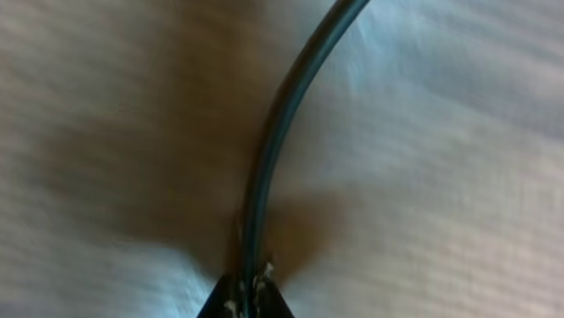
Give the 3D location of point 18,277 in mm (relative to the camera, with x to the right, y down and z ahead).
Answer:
(-63, 28, 89)

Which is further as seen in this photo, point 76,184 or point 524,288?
point 524,288

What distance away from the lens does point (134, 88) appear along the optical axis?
79mm

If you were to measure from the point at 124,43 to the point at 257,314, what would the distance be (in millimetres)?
58

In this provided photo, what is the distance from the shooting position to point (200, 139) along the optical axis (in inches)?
3.28

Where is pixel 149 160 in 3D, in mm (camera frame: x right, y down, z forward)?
(-29, 0, 84)

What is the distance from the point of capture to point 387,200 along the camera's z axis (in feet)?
0.304

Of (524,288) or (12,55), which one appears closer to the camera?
(12,55)

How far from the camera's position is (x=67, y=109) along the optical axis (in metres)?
0.079

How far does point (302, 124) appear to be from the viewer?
8.5 centimetres

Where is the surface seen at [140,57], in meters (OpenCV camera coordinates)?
(-0.028, -0.020, 0.077)

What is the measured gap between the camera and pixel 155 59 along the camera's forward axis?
3.05 inches

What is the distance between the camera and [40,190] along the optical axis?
8.3 centimetres

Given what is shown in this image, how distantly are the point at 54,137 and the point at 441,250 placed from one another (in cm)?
9.3

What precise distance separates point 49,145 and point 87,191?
13mm

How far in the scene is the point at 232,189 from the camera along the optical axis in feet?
0.286

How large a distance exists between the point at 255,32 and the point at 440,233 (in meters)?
0.063

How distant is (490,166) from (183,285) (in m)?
0.077

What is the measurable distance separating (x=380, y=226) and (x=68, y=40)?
0.257ft

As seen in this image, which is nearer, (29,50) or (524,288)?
(29,50)

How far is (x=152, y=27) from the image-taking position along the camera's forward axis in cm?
7.6
